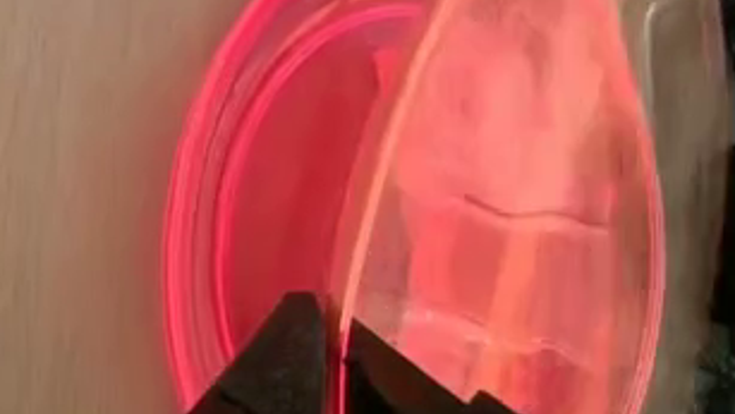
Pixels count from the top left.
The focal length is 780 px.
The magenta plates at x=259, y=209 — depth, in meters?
0.158
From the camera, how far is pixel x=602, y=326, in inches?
7.4
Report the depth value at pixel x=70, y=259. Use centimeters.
13.4
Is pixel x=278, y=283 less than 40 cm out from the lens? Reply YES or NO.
YES.
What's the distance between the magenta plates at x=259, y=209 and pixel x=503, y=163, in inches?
2.0
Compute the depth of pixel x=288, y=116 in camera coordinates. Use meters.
0.159
